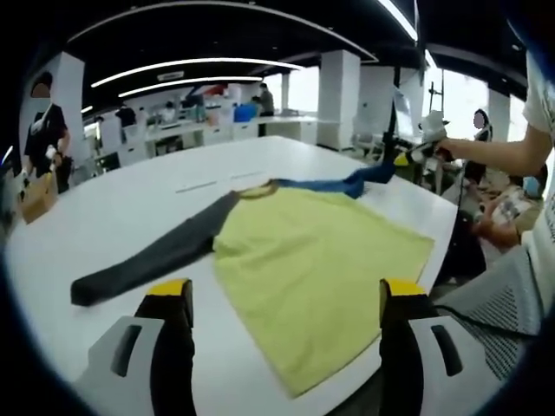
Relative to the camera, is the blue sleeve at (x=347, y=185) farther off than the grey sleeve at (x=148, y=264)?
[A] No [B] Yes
[B] Yes
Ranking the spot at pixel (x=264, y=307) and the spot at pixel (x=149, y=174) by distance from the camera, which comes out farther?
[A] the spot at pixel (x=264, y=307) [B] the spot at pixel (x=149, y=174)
[B] the spot at pixel (x=149, y=174)
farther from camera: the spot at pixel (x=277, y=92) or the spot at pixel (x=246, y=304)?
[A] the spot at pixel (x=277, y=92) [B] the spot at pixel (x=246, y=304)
[A] the spot at pixel (x=277, y=92)
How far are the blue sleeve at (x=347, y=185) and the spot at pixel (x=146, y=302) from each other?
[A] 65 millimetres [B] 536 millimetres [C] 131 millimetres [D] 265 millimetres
[B] 536 millimetres
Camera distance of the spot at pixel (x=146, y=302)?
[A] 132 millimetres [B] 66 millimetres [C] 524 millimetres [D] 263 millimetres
[B] 66 millimetres
